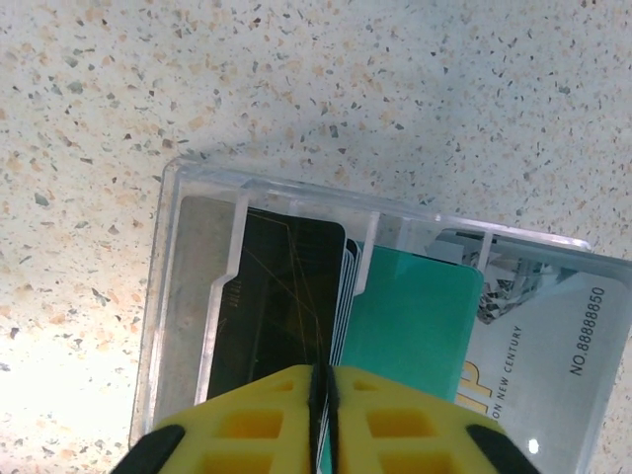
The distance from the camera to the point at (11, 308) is 12 cm.
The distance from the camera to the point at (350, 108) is 14 cm.
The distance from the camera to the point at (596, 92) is 19 cm.
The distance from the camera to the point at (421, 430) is 7 cm.
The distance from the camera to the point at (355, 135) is 15 cm.
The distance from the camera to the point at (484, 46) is 16 cm.
